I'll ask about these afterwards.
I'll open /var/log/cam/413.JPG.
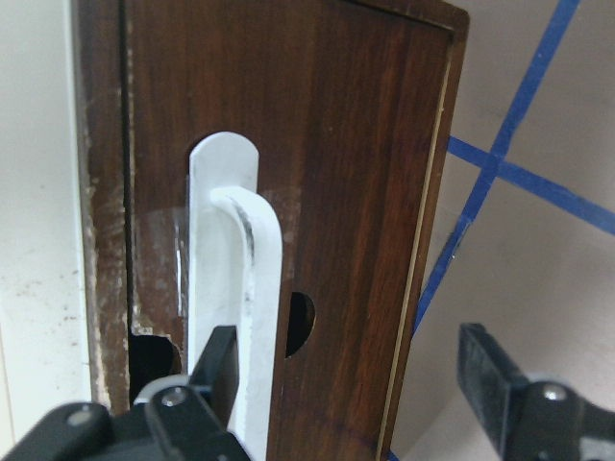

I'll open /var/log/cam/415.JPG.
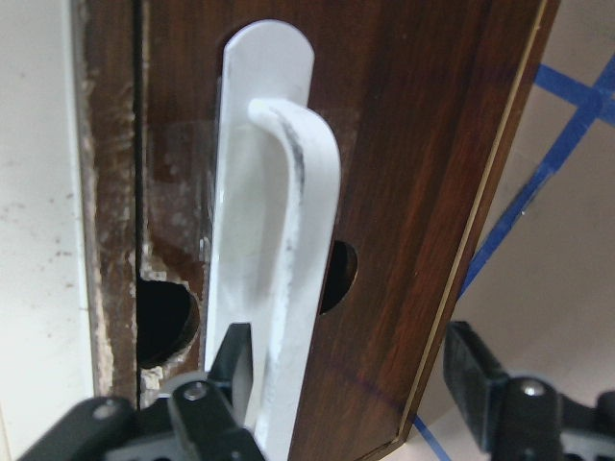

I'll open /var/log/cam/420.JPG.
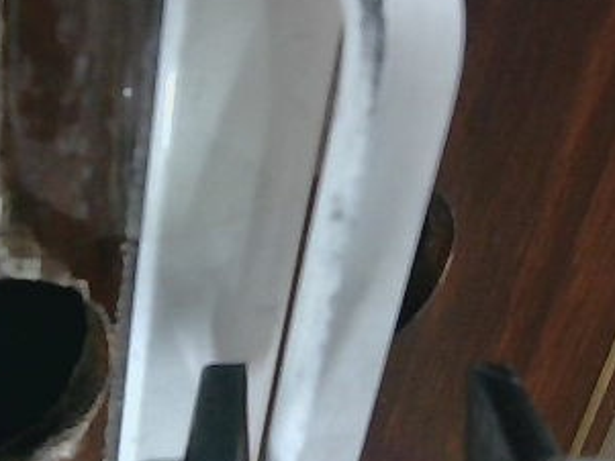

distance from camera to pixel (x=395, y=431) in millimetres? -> 220 millimeters from the camera.
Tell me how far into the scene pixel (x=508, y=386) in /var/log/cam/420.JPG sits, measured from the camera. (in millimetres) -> 142 millimeters or so.
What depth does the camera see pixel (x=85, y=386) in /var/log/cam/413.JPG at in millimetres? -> Roughly 177 millimeters from the viewpoint.
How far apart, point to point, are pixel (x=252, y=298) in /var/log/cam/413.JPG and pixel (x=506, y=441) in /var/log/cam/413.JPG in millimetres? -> Looks like 92 millimeters.
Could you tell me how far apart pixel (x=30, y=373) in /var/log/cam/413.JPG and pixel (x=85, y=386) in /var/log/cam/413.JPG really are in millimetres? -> About 22 millimeters apart.
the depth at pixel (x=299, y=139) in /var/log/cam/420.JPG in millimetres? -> Depth: 141 millimeters.
